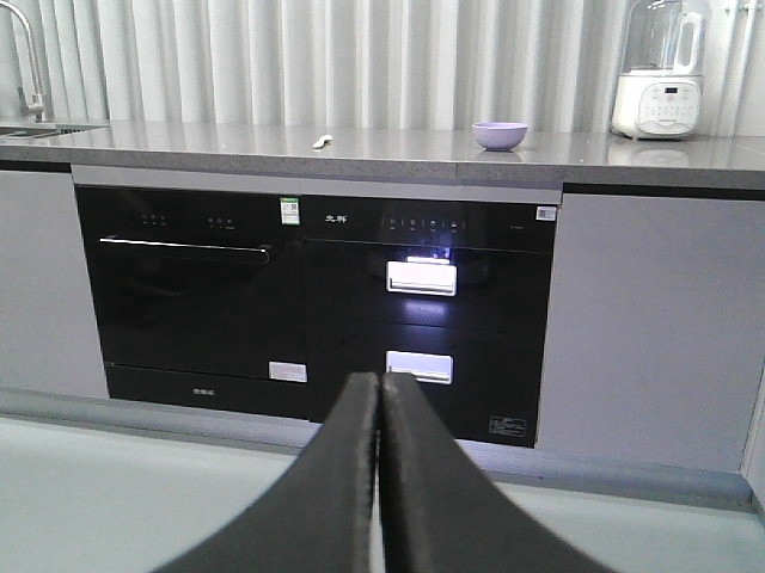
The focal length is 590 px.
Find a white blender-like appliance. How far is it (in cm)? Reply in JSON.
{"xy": [658, 106], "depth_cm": 153.7}
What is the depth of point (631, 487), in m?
1.471
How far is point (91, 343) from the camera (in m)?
1.622
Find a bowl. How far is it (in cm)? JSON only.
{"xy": [497, 136], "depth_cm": 137.3}
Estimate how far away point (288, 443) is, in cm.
165.0
